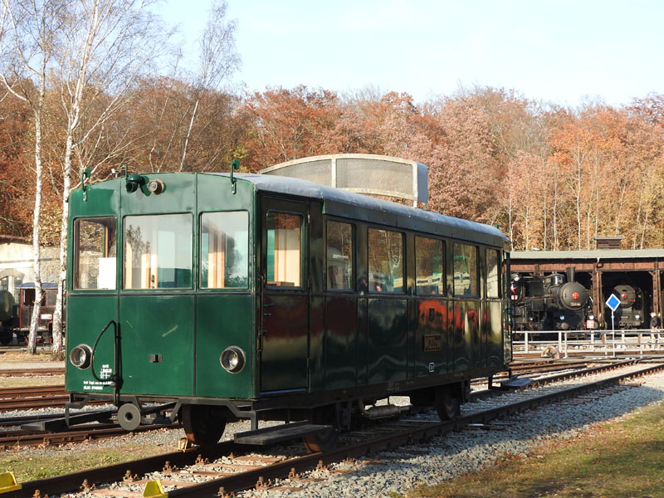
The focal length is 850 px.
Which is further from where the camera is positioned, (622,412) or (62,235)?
(62,235)

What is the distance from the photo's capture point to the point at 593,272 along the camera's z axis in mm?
45406

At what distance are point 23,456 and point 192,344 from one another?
109 inches

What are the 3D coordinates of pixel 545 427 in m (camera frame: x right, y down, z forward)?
(3.10, 2.60, 12.30)

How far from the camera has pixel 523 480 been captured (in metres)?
8.41

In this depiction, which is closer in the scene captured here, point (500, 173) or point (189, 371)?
point (189, 371)

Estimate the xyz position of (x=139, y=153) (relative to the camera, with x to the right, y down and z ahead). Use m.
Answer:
(-6.93, -3.43, 30.53)

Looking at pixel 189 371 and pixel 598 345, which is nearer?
pixel 189 371

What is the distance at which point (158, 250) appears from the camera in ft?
28.1

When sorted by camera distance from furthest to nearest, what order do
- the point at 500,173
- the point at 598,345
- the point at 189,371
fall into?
the point at 500,173
the point at 598,345
the point at 189,371

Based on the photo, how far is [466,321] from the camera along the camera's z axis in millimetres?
12469

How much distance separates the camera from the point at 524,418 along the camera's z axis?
523 inches

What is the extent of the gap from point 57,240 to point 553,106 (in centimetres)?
5001

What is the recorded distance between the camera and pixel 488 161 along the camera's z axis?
2527 inches

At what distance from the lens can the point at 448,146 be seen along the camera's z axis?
62.1m

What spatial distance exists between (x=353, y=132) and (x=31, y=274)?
2230 cm

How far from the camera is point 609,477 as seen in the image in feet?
28.2

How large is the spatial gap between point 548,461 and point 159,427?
540cm

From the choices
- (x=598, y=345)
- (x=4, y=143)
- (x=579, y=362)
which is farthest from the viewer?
(x=4, y=143)

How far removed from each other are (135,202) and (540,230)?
58.3 meters

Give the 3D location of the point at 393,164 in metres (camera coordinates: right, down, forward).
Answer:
(1.00, -1.38, 13.91)

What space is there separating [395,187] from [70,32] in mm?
18497

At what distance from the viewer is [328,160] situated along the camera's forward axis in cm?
1377
